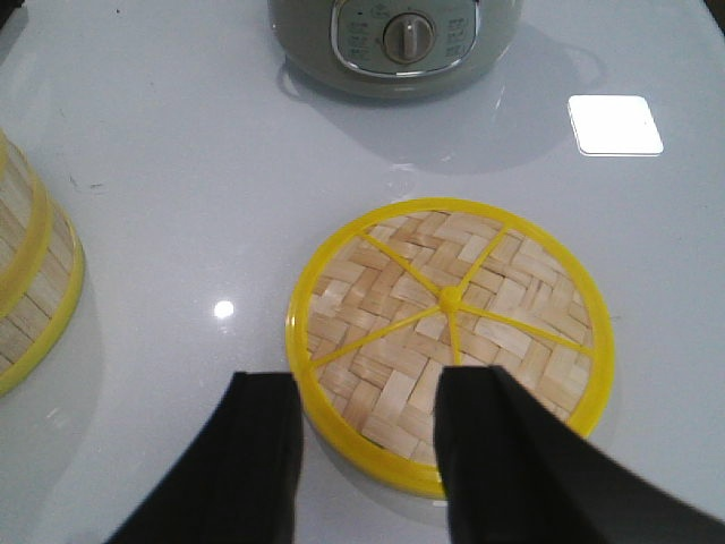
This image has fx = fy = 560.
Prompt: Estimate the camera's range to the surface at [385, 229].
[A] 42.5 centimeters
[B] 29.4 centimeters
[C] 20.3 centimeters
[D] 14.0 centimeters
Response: [A]

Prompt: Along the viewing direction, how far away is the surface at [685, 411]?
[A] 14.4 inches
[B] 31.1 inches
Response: [A]

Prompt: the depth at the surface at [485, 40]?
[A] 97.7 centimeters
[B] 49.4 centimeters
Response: [B]

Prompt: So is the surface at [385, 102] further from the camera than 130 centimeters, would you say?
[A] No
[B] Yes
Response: [A]

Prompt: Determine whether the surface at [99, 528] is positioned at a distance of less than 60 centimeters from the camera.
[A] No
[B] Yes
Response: [B]

